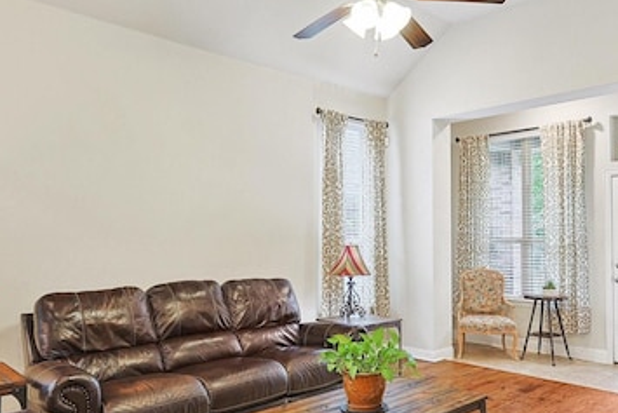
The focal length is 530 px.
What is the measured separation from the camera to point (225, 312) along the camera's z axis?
14.2ft

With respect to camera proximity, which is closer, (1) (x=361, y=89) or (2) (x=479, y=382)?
(2) (x=479, y=382)

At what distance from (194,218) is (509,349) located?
394 cm

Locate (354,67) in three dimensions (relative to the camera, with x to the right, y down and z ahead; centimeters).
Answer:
(50, -144, 573)

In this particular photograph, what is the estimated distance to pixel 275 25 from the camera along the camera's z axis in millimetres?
4949

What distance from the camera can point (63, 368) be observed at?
3105 millimetres

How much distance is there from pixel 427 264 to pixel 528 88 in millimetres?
2077

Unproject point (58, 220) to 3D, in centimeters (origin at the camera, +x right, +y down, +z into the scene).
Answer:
(-178, 12, 409)

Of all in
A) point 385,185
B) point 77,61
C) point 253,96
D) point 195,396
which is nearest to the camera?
point 195,396

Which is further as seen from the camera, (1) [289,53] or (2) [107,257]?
(1) [289,53]

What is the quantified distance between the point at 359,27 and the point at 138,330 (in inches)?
99.1

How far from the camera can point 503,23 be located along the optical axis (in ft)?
16.8

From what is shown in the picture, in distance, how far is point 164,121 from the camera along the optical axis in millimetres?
4651

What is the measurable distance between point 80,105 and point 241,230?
1614mm

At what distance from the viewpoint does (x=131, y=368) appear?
363 centimetres

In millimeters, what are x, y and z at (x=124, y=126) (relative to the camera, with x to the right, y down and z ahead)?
(-1407, -600, 4441)

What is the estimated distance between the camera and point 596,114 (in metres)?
5.58

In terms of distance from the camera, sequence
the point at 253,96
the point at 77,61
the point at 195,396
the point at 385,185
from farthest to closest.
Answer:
the point at 385,185
the point at 253,96
the point at 77,61
the point at 195,396

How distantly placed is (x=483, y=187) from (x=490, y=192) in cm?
11

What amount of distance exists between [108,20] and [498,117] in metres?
4.33

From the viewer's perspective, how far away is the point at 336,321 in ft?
15.7

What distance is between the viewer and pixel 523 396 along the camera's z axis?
13.9 ft

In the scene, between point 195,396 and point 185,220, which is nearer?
point 195,396
